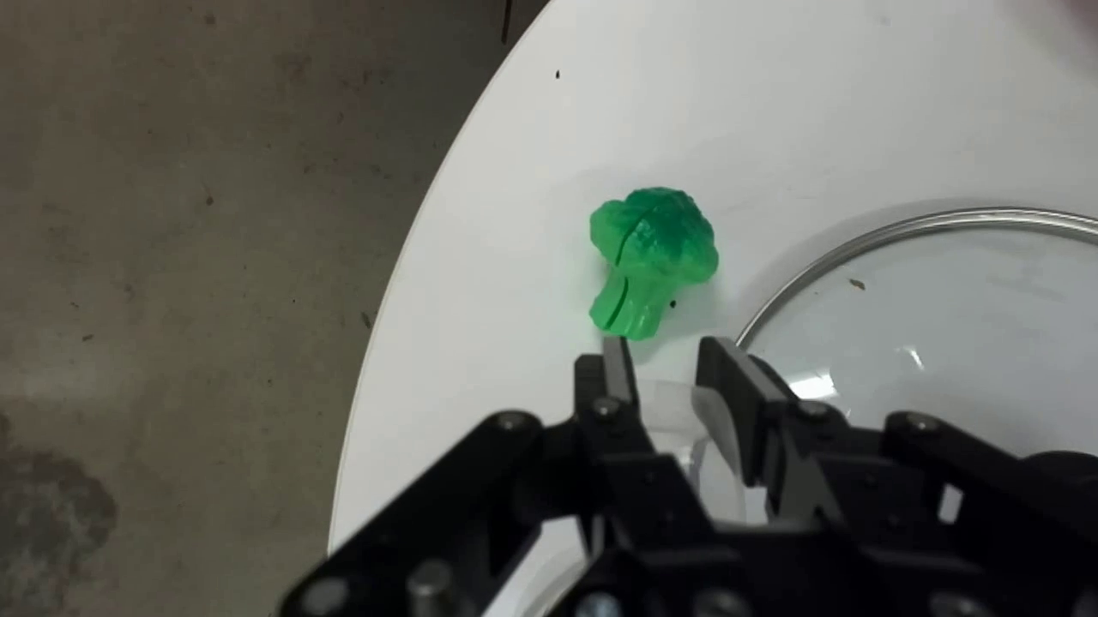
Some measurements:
Input: What length does the green toy broccoli have, in m? Just the number.
Output: 0.059
Input: Could a parallel gripper set to 0.091 m close around the green toy broccoli? (Y/N)
Output: Y.
Input: At what distance from the camera does the green toy broccoli appear, in m? Just the number.
Output: 0.233
